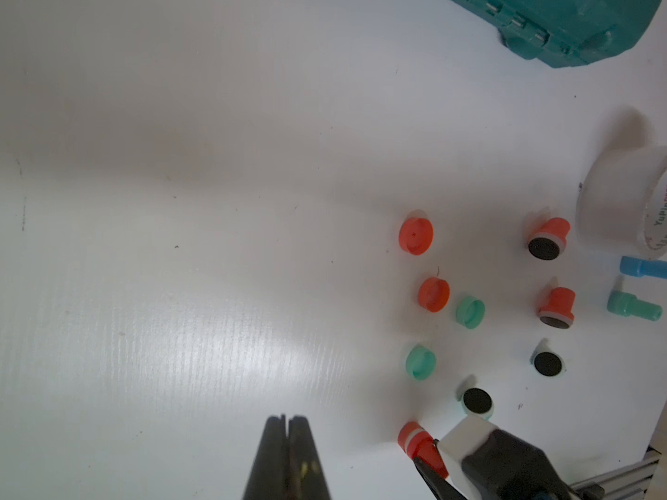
Checking: how far is the surface at (174, 329) from my camera right now in cm? Answer in JSON.
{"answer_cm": 17.3}
What distance separates the surface at (93, 297) from the surface at (509, 6) in cm? Answer in JSON.
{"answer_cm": 28.8}
what is distance of the surface at (93, 297) to the camera
In cm, please. Answer in JSON.
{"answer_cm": 14.9}
At what distance from the camera does the surface at (261, 47) appear in cm? Answer in JSON.
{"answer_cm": 16.9}
What's the depth of the surface at (253, 320) in this frame in cm? Answer in JSON.
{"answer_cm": 19.8}
